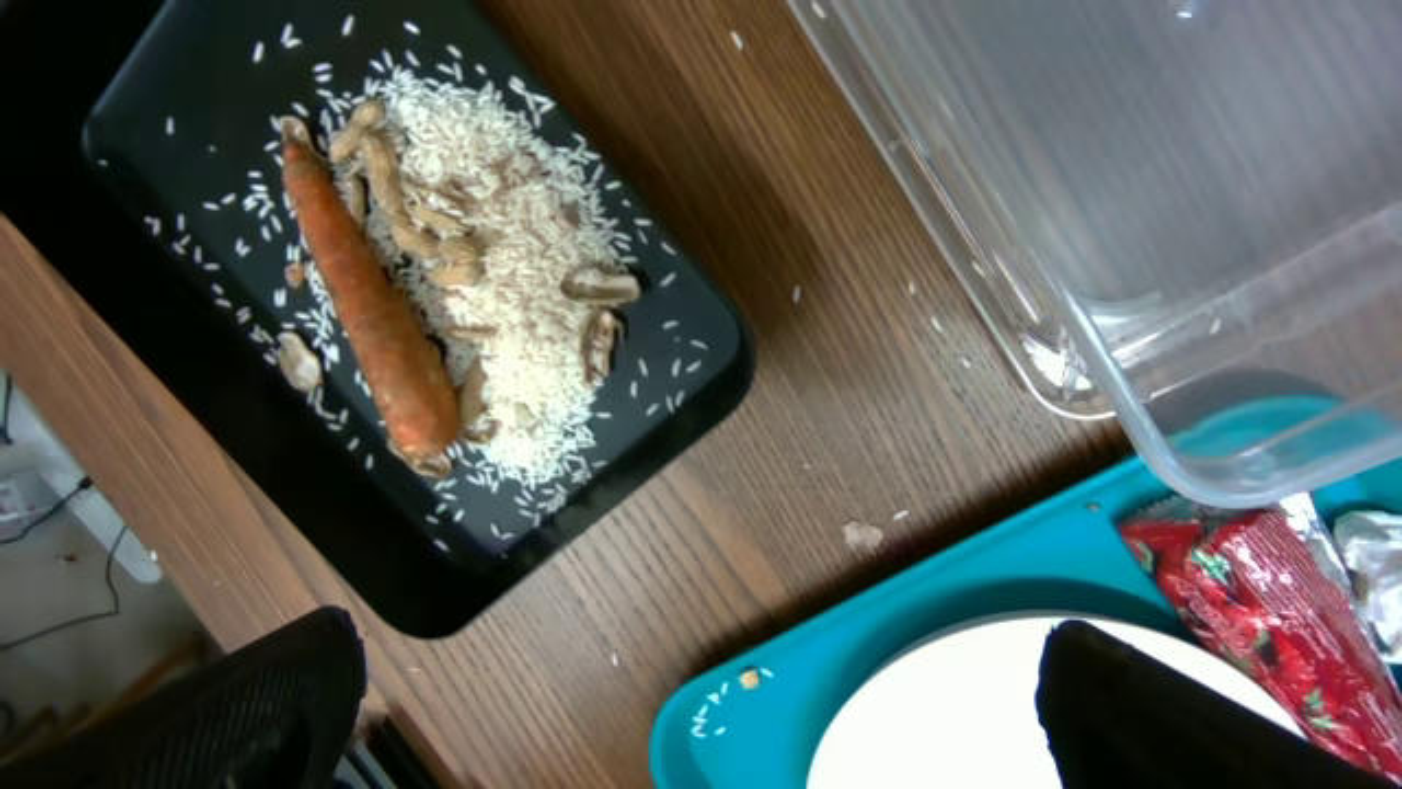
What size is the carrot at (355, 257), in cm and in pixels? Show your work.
True span ≈ 13.7 cm
Edges: (296, 119), (438, 452)
Apparent span = √((438 - 296)² + (452 - 119)²) = 362 px
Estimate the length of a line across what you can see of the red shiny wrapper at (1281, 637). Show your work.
True span ≈ 4.0 cm
Edges: (1240, 669), (1341, 592)
Apparent span = √((1341 - 1240)² + (669 - 592)²) = 127 px
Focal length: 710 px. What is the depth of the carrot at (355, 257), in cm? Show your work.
Depth = focal length × true span / apparent span = 710 × 13.7 / 362 = 26.9 cm
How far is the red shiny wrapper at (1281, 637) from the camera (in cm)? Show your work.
Depth = focal length × true span / apparent span = 710 × 4.0 / 127 = 22.4 cm
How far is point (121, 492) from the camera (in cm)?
33.8
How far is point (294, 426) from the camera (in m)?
0.30
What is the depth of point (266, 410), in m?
0.29
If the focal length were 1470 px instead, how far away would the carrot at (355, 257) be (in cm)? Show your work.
Depth = focal length × true span / apparent span = 1470 × 13.7 / 362 = 55.6 cm
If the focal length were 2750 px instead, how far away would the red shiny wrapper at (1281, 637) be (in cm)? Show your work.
Depth = focal length × true span / apparent span = 2750 × 4.0 / 127 = 86.6 cm
